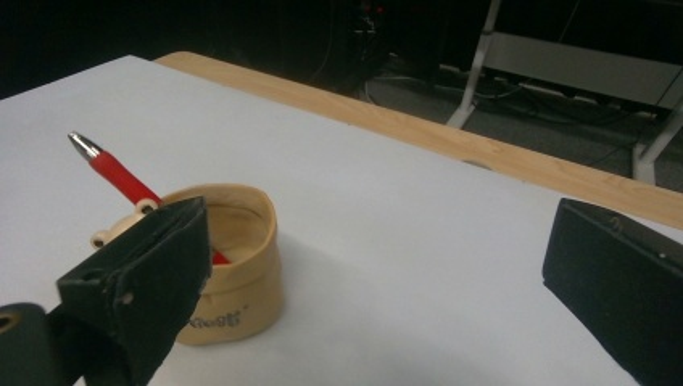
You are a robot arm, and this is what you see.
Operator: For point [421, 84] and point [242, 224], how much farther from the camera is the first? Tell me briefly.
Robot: Behind point [242, 224], at a greater camera distance, sits point [421, 84], by 178.3cm.
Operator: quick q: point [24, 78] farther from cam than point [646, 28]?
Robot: No
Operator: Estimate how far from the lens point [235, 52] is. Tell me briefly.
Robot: The camera sees point [235, 52] at a depth of 157.8cm.
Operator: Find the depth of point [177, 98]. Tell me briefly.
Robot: The estimated depth of point [177, 98] from the camera is 45.8cm.
